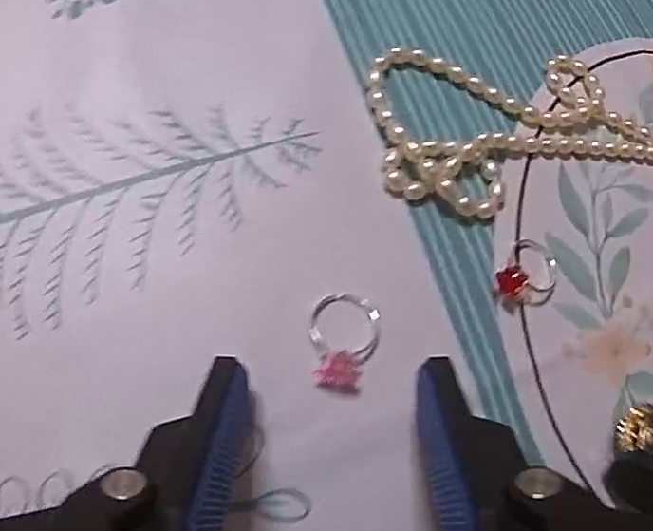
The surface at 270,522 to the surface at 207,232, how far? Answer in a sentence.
They're about 2.9 inches apart.
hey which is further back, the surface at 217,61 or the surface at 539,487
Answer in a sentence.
My answer is the surface at 217,61.
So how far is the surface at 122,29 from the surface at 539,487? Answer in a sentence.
I get 6.4 inches.
